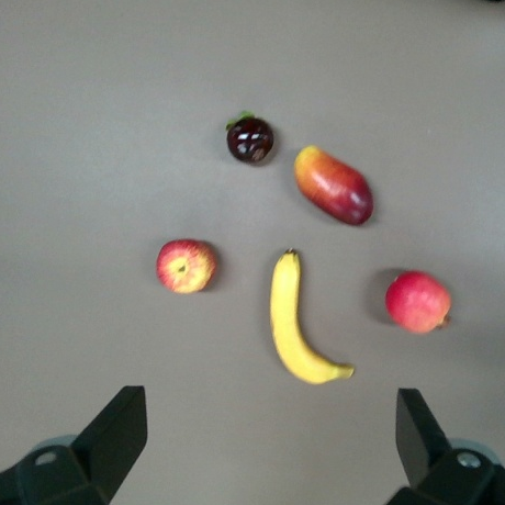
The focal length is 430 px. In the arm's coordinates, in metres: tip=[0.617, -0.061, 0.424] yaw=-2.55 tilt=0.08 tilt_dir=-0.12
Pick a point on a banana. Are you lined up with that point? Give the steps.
Banana: at (300, 359)
Going straight down, the gripper lands at: (310, 283)
Gap right in the image ≈ -0.014 m
Gap up in the image ≈ -0.098 m
Image right, in the arm's axes = (cos(yaw), sin(yaw)) = (cos(-2.55), sin(-2.55)) = (-0.830, -0.558)
Image up, in the arm's axes = (-sin(yaw), cos(yaw)) = (0.558, -0.830)
Move = gap right * image right + gap up * image up = -0.014 * (-0.830, -0.558) + (-0.098) * (0.558, -0.830) = (-0.043, 0.089) m
New position = tip + move = (0.617, -0.061) + (-0.043, 0.089) = (0.574, 0.028) m
Length of the move = sqrt((-0.043)^2 + 0.089^2) = 0.099 m
Lined up (within 0.02 m)? 0.099 >= 0.02, so no
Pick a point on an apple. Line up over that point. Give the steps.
Apple: at (186, 266)
Going straight down, the gripper lands at: (310, 283)
Gap right in the image ≈ -0.153 m
Gap up in the image ≈ 0.031 m
Image right, in the arm's axes = (cos(yaw), sin(yaw)) = (cos(-2.55), sin(-2.55)) = (-0.830, -0.558)
Image up, in the arm's axes = (-sin(yaw), cos(yaw)) = (0.558, -0.830)
Move = gap right * image right + gap up * image up = -0.153 * (-0.830, -0.558) + 0.031 * (0.558, -0.830) = (0.144, 0.060) m
New position = tip + move = (0.617, -0.061) + (0.144, 0.060) = (0.761, -0.001) m
Length of the move = sqrt(0.144^2 + 0.060^2) = 0.156 m
Lined up before the move (within 0.02 m)? 0.156 >= 0.02, so no
